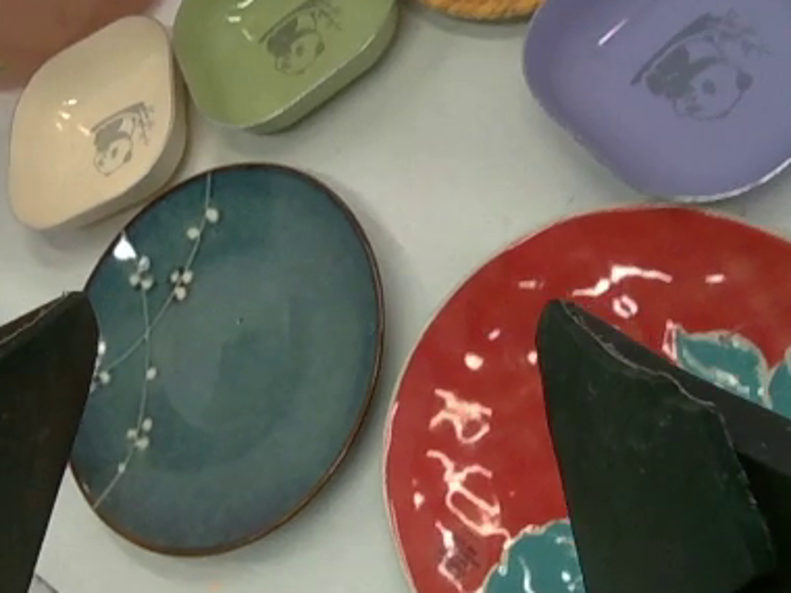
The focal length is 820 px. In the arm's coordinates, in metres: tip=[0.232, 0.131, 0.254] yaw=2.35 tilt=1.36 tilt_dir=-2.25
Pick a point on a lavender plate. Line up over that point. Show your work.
Lavender plate: pixel (735, 21)
Spot straight below the gripper: (608, 479)
Offset right in the picture ≈ 0.088 m
Offset up in the picture ≈ 0.204 m
Picture right, in the arm's axes = (cos(yaw), sin(yaw)) = (cos(2.35), sin(2.35)) = (-0.703, 0.711)
Picture up, in the arm's axes = (-sin(yaw), cos(yaw)) = (-0.711, -0.703)
Move = offset right × picture right + offset up × picture up = 0.088 × (-0.703, 0.711) + 0.204 × (-0.711, -0.703) = (-0.207, -0.081) m
Target = tip + move = (0.232, 0.131) + (-0.207, -0.081) = (0.025, 0.050) m
Distance to move = √((-0.207)² + (-0.081)²) = 0.222 m
Lined up already (within 0.02 m)? 0.222 ≥ 0.02, so no
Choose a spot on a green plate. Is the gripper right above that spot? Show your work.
Green plate: pixel (292, 15)
Spot straight below the gripper: (608, 479)
Offset right in the picture ≈ -0.162 m
Offset up in the picture ≈ 0.301 m
Picture right, in the arm's axes = (cos(yaw), sin(yaw)) = (cos(2.35), sin(2.35)) = (-0.703, 0.711)
Picture up, in the arm's axes = (-sin(yaw), cos(yaw)) = (-0.711, -0.703)
Move = offset right × picture right + offset up × picture up = -0.162 × (-0.703, 0.711) + 0.301 × (-0.711, -0.703) = (-0.100, -0.327) m
Target = tip + move = (0.232, 0.131) + (-0.100, -0.327) = (0.132, -0.196) m
Distance to move = √((-0.100)² + (-0.327)²) = 0.342 m
Lined up (within 0.02 m)? 0.342 ≥ 0.02, so no
